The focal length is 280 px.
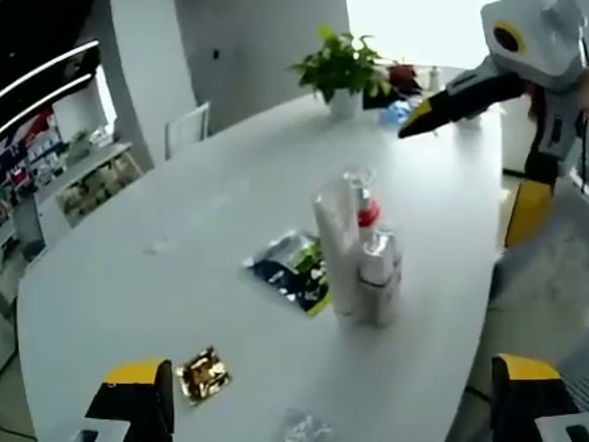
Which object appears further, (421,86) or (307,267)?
(421,86)

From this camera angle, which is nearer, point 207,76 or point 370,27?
point 370,27

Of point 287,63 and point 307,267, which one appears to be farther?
point 287,63

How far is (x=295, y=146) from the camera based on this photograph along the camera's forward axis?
2.810ft

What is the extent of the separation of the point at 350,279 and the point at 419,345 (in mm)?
117

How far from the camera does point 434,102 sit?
8.81 inches

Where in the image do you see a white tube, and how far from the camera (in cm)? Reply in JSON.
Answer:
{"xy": [334, 226], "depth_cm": 22.4}

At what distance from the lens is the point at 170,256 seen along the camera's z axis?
51.4cm

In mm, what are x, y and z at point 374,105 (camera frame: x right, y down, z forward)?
(337, -507, 1115)

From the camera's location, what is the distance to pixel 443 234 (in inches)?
15.88

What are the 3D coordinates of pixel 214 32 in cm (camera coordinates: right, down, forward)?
(-90.6, -202.4, 243.9)

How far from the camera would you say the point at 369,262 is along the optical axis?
0.247 m

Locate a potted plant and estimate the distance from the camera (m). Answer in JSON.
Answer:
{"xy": [336, 60], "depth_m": 0.919}

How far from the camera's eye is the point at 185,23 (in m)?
2.495

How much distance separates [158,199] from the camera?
0.766 m

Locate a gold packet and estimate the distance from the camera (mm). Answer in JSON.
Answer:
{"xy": [202, 376], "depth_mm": 292}

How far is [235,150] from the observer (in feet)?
3.138

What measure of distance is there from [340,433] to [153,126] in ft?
9.128

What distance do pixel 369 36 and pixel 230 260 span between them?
3.376 ft

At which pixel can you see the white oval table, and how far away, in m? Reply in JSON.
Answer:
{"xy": [175, 260], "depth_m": 0.498}

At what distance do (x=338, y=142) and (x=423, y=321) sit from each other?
63.8cm
